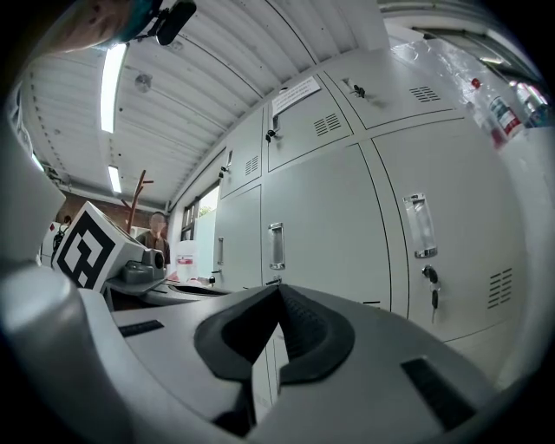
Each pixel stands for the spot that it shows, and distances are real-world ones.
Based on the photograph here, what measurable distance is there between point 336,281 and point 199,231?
9.768ft

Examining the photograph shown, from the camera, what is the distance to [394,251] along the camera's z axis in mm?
172

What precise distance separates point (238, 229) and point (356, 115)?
0.479 m

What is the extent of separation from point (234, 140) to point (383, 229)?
0.759 metres

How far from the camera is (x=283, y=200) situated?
1.108 feet

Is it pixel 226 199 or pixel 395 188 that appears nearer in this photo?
pixel 395 188

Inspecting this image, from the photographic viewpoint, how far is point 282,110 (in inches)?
16.55

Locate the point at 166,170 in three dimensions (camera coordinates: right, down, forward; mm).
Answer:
(-2487, -1125, 2294)

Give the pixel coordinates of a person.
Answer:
(156, 230)

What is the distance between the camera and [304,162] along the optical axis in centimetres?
31.8

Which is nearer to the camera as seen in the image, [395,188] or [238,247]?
[395,188]

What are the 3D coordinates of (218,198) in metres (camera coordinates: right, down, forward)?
(-0.279, -0.106, 0.580)

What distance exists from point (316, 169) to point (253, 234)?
0.815 ft

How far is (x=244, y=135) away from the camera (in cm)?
56.8

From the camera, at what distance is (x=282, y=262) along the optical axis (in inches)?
11.87

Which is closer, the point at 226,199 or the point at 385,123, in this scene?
the point at 385,123

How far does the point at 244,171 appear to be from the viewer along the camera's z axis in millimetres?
487

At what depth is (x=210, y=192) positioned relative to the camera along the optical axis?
274.6cm
